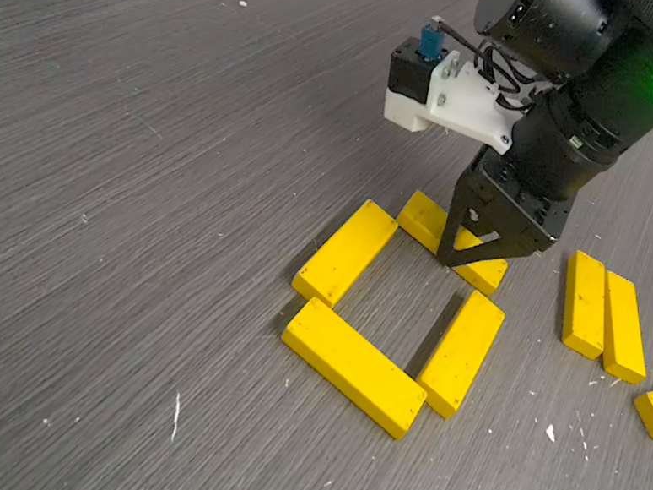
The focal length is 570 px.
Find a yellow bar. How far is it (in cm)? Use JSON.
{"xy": [623, 327], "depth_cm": 45.7}
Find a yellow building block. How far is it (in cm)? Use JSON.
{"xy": [449, 373], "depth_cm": 35.6}
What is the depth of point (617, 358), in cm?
43.3
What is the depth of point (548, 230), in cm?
33.7
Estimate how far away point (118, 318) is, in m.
0.302
